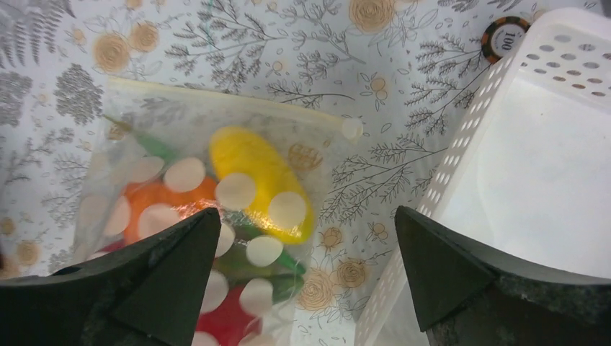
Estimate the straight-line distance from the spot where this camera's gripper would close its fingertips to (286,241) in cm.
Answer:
10.3

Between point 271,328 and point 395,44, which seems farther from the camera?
point 395,44

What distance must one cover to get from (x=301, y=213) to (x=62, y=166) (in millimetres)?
285

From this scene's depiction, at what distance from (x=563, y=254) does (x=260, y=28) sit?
13.16 inches

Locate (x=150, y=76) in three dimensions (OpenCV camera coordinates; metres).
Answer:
(-0.159, -0.100, 0.312)

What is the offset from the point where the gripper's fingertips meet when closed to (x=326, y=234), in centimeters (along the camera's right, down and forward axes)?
(1.8, 3.7, 14.8)

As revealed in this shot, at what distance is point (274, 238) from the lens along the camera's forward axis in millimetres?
245

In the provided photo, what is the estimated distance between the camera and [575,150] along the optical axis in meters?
0.255

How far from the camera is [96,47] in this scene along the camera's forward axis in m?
0.318

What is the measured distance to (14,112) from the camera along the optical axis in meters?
0.341

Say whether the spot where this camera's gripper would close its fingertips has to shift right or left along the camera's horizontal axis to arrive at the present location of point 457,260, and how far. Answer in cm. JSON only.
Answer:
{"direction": "right", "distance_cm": 4.3}

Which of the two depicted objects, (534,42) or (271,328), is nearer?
(534,42)

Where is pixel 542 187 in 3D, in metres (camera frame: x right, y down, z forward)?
(0.198, 0.009, 0.261)

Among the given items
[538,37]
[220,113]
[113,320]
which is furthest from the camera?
[220,113]

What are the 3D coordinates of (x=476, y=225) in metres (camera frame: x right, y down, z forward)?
(0.148, 0.043, 0.272)

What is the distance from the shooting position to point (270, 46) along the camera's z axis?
290 millimetres

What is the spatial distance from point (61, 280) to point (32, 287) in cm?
1.4

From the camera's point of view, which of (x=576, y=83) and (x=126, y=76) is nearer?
(x=576, y=83)

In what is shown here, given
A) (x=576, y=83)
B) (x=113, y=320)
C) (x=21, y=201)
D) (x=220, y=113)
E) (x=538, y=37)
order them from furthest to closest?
(x=21, y=201)
(x=220, y=113)
(x=576, y=83)
(x=538, y=37)
(x=113, y=320)

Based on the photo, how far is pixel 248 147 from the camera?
0.246 m

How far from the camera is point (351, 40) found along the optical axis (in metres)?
0.277

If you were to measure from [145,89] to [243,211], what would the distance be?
18.3cm

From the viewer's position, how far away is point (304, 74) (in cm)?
28.7

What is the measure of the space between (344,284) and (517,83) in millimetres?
233

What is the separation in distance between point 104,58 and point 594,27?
1.314 feet

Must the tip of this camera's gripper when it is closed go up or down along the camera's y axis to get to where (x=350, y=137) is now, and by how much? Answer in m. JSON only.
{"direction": "up", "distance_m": 0.054}

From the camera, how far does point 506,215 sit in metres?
0.267
